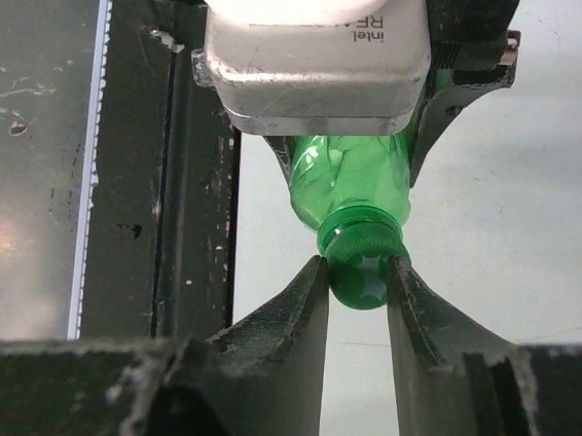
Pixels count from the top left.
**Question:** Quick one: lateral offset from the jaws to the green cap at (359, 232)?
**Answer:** Right: 0.1 centimeters.

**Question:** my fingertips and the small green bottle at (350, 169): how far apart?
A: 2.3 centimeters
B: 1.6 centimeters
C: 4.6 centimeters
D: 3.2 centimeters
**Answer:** C

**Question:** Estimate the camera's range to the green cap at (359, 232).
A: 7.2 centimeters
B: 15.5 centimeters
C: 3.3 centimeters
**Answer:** B

